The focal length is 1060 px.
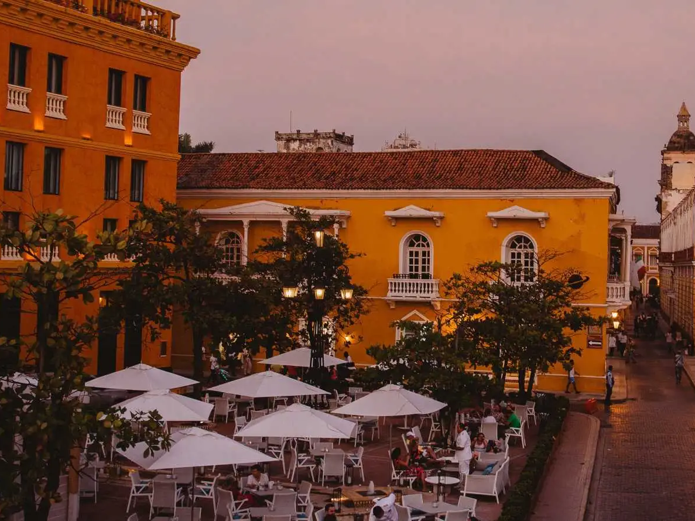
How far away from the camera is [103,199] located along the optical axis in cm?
3301

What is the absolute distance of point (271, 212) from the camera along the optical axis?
39312 millimetres

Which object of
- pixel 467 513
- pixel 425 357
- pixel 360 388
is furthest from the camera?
pixel 360 388

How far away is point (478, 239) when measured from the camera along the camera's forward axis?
1488 inches

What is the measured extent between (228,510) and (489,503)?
5207 millimetres

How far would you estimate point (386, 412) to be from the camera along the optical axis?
20861 millimetres

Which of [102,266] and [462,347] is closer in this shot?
[462,347]

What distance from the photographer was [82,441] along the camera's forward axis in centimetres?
1190

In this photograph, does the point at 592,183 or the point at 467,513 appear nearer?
the point at 467,513

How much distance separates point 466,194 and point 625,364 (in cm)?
1327

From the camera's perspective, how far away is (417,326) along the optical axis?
24848 mm

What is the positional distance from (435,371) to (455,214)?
16.4 metres

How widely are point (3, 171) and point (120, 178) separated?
4.63 metres

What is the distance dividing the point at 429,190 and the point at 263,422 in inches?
809

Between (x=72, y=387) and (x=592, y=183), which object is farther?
(x=592, y=183)

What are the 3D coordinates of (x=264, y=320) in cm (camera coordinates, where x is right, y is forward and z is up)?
(-222, 2839, -161)

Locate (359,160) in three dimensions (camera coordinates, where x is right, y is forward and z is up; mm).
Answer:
(488, 41446, 3917)

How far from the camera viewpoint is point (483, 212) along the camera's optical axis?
37726 millimetres

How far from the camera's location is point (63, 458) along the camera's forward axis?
11.1m

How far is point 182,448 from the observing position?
1588 cm

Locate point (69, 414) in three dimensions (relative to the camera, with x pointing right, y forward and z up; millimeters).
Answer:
(-2824, 10864, -1572)

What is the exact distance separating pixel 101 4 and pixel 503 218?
49.9ft

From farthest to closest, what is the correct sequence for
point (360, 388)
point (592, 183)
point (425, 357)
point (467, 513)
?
point (592, 183)
point (360, 388)
point (425, 357)
point (467, 513)
